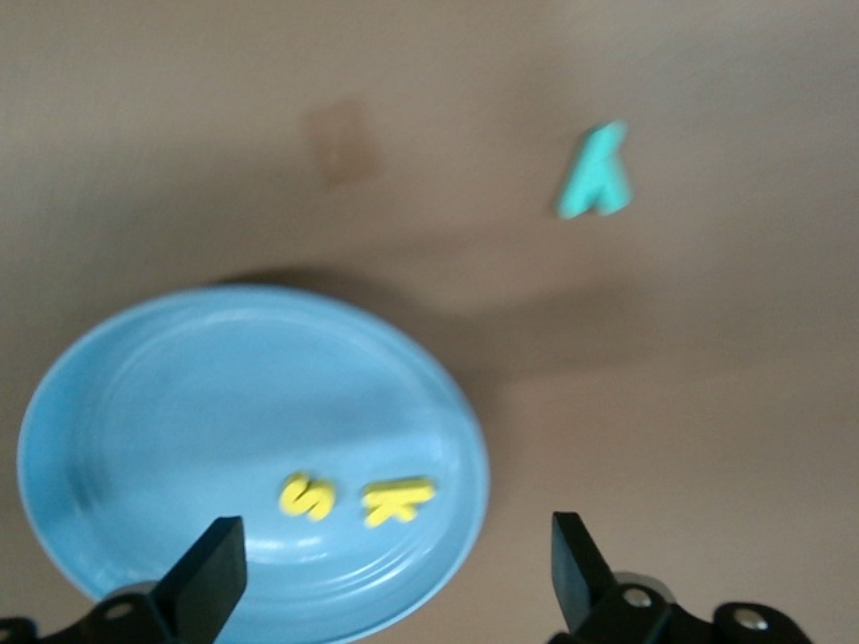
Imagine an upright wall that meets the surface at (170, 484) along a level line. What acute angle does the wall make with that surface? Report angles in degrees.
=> 85
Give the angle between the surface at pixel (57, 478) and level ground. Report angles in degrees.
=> 37
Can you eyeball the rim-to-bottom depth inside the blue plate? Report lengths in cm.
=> 2.0
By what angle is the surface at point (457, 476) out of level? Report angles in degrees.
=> 39
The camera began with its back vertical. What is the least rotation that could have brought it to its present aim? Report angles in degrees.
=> 68
